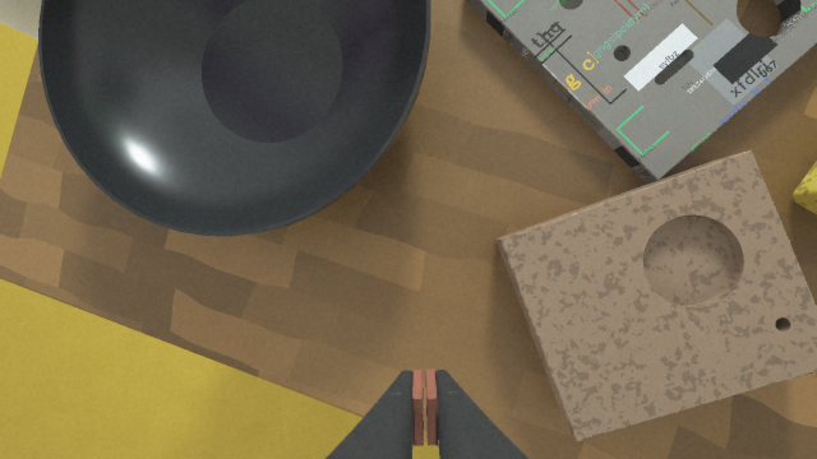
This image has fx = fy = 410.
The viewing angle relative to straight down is 7°.
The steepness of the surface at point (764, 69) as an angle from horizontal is 0°.
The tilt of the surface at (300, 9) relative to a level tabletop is 0°.
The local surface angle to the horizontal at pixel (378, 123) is 37°.
